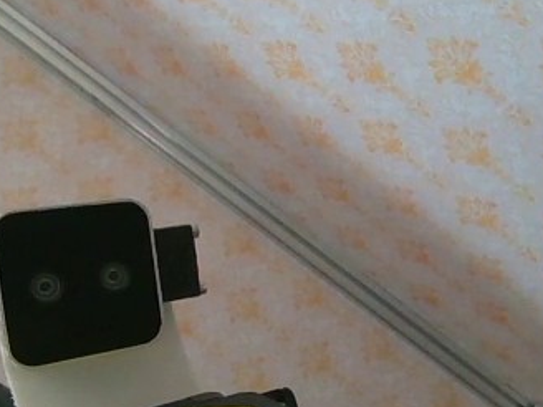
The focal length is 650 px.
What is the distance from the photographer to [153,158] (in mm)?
901

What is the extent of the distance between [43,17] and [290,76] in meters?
0.40

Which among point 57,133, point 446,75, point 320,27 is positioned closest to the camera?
point 446,75

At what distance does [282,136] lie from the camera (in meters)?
0.75

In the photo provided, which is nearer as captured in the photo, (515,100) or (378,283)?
(515,100)

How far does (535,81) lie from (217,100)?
0.40 m

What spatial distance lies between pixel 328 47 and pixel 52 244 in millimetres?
458

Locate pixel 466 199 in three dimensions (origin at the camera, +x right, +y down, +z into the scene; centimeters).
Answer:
(19.5, -0.4, 63.9)

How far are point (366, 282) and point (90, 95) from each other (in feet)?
1.49

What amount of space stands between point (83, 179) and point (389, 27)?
493 mm

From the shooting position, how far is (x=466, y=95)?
1.761 ft

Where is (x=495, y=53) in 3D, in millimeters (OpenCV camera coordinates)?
(169, -112, 487)

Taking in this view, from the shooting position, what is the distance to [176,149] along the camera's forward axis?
0.89m

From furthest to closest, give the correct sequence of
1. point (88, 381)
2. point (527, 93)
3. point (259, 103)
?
point (259, 103) → point (527, 93) → point (88, 381)

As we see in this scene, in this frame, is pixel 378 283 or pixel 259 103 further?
pixel 378 283

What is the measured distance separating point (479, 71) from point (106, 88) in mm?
547

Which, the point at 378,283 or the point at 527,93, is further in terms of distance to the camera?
the point at 378,283

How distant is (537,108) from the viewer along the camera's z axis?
0.50 m

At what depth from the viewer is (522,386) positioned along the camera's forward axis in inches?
34.26

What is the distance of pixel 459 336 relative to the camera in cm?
87.1

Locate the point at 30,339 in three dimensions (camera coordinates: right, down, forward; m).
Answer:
(-0.064, 0.036, 0.172)

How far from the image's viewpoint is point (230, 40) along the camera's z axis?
0.68 metres

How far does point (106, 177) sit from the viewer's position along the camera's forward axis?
0.88 metres
